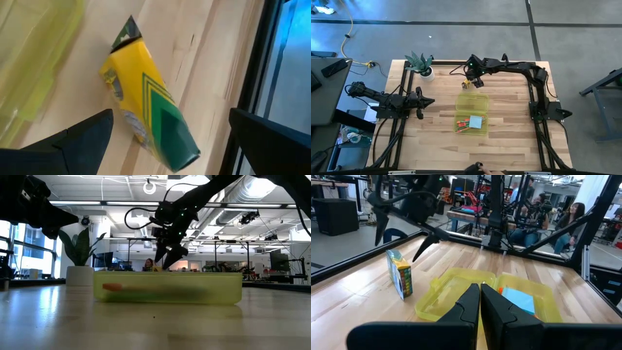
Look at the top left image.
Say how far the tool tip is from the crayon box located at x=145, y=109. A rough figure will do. Distance is 2 cm.
